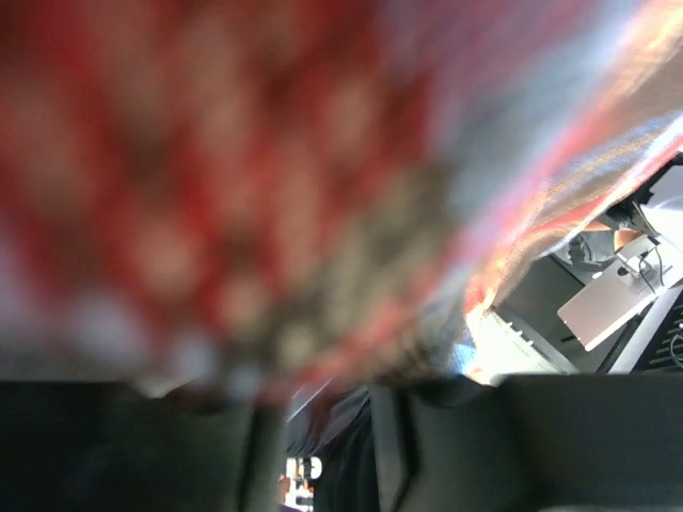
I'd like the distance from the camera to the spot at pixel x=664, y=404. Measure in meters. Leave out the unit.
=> 0.034
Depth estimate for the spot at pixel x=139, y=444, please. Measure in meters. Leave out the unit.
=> 0.036
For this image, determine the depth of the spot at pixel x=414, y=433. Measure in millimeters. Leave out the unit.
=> 67
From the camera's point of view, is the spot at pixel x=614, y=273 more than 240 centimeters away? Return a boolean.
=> false
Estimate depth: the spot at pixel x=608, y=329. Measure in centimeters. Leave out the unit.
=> 103.3
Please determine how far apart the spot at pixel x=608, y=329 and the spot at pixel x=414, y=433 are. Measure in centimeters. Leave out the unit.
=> 117.5
